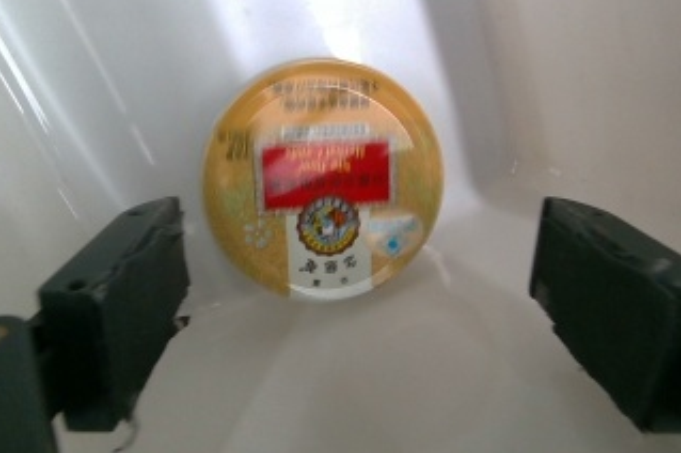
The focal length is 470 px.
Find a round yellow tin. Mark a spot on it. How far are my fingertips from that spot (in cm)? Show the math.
Where the fingertips would meet: at (358, 225), depth ≈ 11.2 cm
Round yellow tin: at (323, 165), depth ≈ 13.0 cm
Ahead = object depth − fingertip depth = 13.0 − 11.2 = 1.8 cm
Right of the fingertips ≈ -0.8 cm
Down from the fingertips ≈ -1.6 cm
Total distance = √(ahead² + right² + down²) = √(1.8² + (-0.8)² + (-1.6)²) = 2.5 cm
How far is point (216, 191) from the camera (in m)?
0.125
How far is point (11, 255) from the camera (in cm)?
15.3
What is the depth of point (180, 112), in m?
0.149
